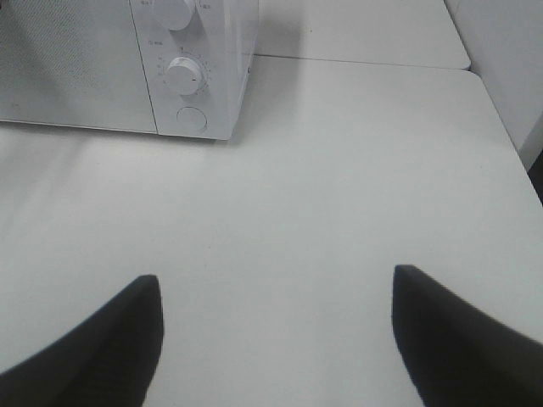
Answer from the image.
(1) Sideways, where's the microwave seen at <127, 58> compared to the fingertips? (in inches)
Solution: Left 5.7 inches.
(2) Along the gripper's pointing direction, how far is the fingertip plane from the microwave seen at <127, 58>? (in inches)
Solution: Roughly 14.7 inches.
